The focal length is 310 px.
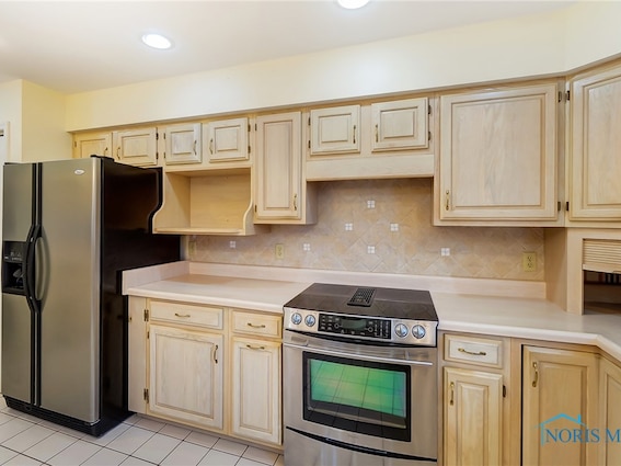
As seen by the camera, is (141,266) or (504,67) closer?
(504,67)

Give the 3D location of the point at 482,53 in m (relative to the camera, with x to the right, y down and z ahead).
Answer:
(0.95, -0.99, 1.71)

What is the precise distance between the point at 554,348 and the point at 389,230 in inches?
44.4

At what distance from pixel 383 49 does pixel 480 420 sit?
6.83 feet

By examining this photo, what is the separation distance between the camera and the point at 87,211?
1923mm

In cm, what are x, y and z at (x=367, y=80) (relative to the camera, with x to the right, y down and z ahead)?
(35, -94, 189)

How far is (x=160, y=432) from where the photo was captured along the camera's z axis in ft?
6.67

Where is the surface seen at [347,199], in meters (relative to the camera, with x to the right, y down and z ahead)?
(0.28, -0.26, 2.33)

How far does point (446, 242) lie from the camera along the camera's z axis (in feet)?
6.99

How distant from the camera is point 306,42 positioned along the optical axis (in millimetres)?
1870

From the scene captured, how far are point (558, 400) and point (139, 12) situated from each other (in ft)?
9.14

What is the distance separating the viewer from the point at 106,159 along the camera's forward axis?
199 cm

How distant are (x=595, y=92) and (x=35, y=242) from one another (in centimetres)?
337

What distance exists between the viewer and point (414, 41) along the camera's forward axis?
1.81m

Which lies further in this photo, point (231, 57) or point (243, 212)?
point (243, 212)

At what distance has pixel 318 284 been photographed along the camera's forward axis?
2.29 m

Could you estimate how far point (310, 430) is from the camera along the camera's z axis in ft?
5.44

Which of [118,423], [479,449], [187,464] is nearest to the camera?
[479,449]

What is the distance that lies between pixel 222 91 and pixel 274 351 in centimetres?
180

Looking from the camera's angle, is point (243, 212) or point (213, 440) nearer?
point (213, 440)

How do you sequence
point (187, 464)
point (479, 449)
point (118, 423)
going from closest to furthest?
point (479, 449) → point (187, 464) → point (118, 423)

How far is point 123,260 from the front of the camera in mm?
2122

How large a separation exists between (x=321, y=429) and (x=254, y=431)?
0.45 metres
